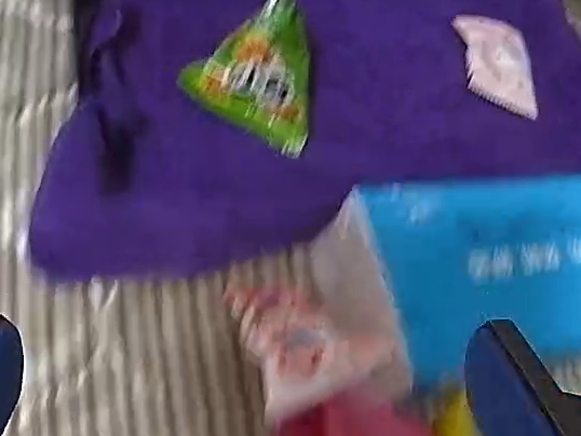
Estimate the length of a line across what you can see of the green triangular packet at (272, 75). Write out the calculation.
Actual size: about 5.8 cm
Edges: (233, 32), (309, 116)
Apparent size = sqrt((309 - 233)^2 + (116 - 32)^2) = 113 px
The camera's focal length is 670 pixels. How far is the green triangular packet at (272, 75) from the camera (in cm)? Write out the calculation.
Depth = focal length * actual size / apparent size = 670 * 5.8 / 113 = 34.4 cm
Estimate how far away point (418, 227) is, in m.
0.261
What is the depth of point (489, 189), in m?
0.284
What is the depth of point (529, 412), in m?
0.085
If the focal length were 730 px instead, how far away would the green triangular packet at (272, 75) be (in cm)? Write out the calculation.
Depth = focal length * actual size / apparent size = 730 * 5.8 / 113 = 37.5 cm
